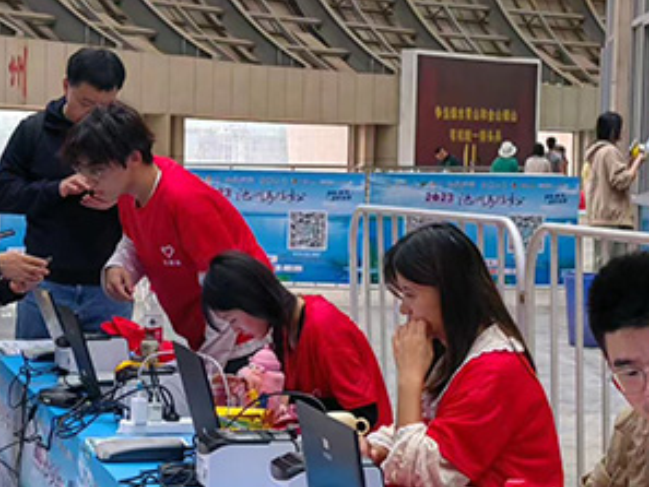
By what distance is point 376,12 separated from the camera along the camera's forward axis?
2582 cm

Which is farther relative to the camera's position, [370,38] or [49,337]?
[370,38]

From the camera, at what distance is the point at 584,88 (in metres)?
26.7

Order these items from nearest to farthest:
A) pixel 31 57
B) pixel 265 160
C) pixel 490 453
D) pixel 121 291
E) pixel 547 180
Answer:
pixel 490 453 < pixel 121 291 < pixel 547 180 < pixel 31 57 < pixel 265 160

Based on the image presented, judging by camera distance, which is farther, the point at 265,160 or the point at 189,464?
the point at 265,160

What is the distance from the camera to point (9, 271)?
4.34 metres

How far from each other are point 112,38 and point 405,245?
60.1ft

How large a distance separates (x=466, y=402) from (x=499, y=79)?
16596 millimetres

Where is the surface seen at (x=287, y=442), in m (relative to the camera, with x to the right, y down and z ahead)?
(-0.07, 0.36, 2.98)

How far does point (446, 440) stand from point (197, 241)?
1.43 meters

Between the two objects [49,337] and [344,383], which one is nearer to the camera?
[344,383]

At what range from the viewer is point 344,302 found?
12.3 metres

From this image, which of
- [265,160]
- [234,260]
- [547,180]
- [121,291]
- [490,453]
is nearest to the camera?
[490,453]

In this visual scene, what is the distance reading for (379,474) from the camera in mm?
2608

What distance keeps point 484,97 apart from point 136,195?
49.8 ft

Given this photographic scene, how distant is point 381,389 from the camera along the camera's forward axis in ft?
12.6

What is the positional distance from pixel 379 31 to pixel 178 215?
2145cm

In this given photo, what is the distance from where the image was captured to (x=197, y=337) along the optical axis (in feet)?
14.8

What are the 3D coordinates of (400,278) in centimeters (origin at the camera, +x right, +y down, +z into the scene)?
(15, 7, 316)

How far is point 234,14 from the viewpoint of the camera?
78.2 feet

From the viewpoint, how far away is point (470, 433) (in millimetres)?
2998

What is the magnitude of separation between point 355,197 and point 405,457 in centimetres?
937

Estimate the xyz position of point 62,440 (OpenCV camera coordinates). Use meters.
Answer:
(-0.60, 0.45, 3.71)
